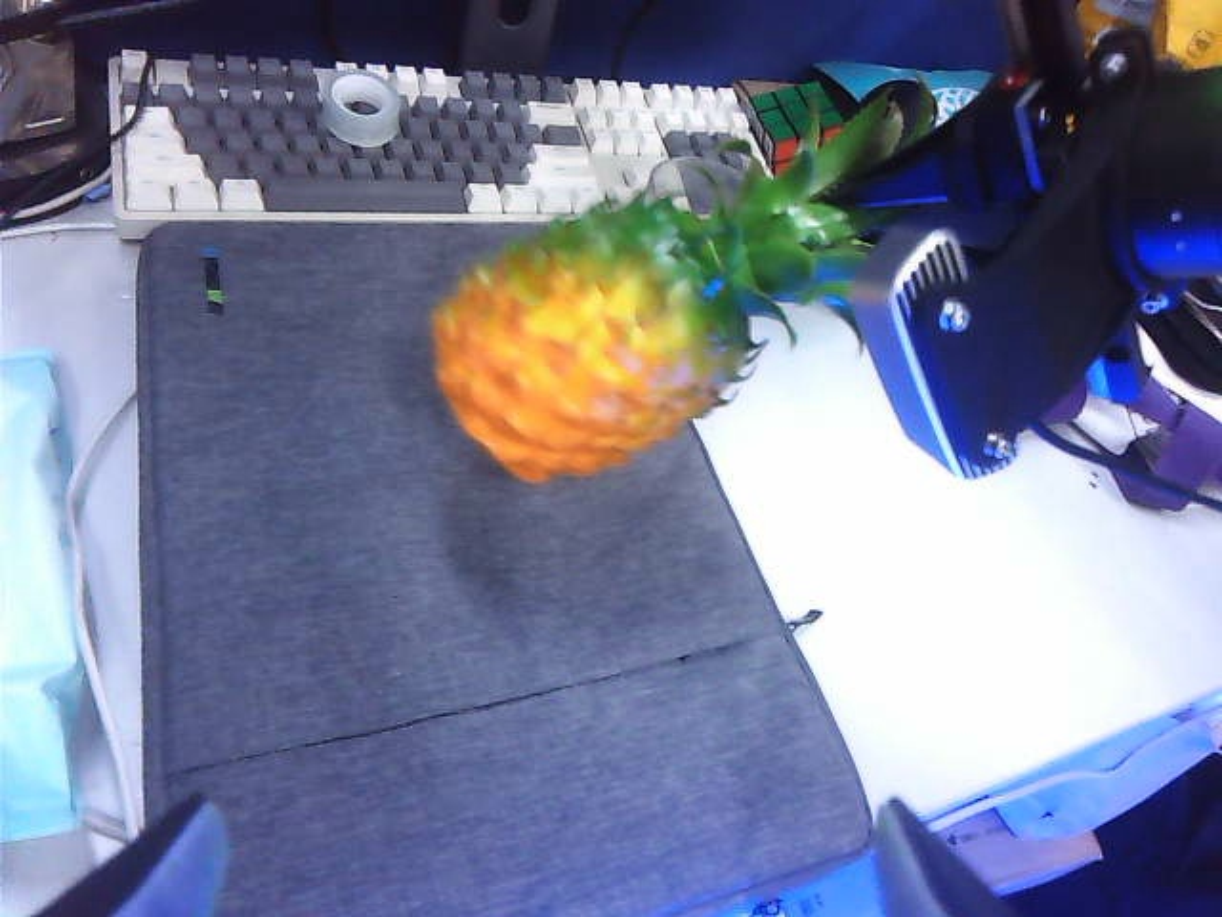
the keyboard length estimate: 0.430 metres
